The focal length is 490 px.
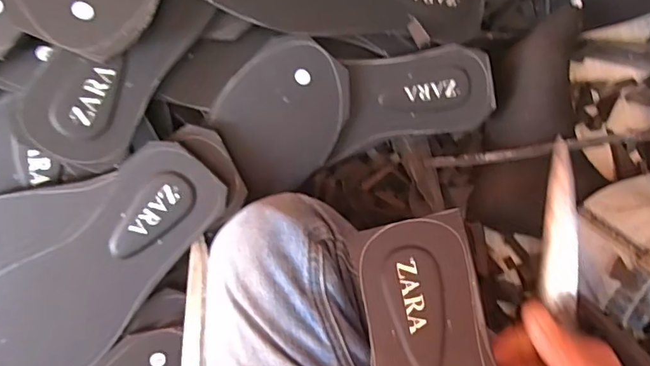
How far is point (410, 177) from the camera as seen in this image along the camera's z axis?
45.7 centimetres

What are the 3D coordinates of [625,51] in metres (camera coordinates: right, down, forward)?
(0.318, -0.138, 0.488)

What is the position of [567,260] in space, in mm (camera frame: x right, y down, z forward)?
(156, 49, 311)

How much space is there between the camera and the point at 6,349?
0.41 meters

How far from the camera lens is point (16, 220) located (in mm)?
400

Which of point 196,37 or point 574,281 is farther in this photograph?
point 196,37

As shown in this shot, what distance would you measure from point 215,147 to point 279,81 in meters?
0.07

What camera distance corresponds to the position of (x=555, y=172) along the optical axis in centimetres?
31.1

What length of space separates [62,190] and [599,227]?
1.418ft

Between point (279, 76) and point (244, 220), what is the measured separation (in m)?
0.12

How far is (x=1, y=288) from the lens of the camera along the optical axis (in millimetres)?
403

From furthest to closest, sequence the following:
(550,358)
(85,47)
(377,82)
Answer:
(377,82)
(85,47)
(550,358)

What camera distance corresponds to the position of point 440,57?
41.7 cm

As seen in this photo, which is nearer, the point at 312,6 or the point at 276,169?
the point at 312,6

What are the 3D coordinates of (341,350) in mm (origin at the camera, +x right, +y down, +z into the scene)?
(13, 115, 353)

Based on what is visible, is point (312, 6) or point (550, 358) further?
point (312, 6)

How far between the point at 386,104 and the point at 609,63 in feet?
0.85

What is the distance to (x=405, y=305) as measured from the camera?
0.32m

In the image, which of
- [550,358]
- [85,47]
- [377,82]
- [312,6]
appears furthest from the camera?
[377,82]

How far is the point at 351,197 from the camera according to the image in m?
0.46

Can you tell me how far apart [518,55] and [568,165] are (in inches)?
7.29

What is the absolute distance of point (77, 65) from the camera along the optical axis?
362mm
